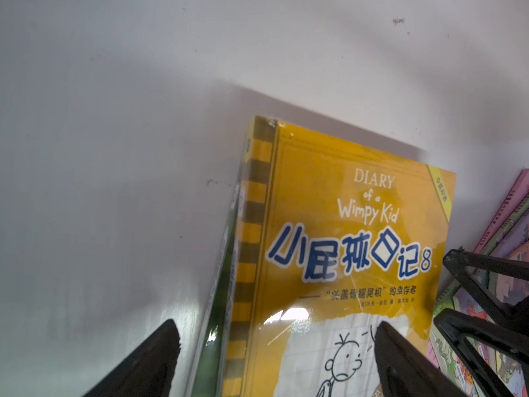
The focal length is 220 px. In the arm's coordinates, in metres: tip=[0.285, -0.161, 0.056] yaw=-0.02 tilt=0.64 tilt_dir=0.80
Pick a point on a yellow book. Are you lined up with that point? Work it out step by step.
Yellow book: pixel (344, 210)
Going straight down, the gripper lands at: (268, 319)
Gap right in the picture ≈ 0.042 m
Gap up in the picture ≈ 0.046 m
Picture right, in the arm's axes = (cos(yaw), sin(yaw)) = (cos(-0.02), sin(-0.02)) = (1.000, -0.020)
Picture up, in the arm's axes = (-sin(yaw), cos(yaw)) = (0.020, 1.000)
Move = gap right × picture right + gap up × picture up = 0.042 × (1.000, -0.020) + 0.046 × (0.020, 1.000) = (0.043, 0.045) m
New position = tip + move = (0.285, -0.161) + (0.043, 0.045) = (0.328, -0.116) m
Distance to move = √(0.043² + 0.045²) = 0.062 m
Lined up (within 0.02 m)? 0.062 ≥ 0.02, so no
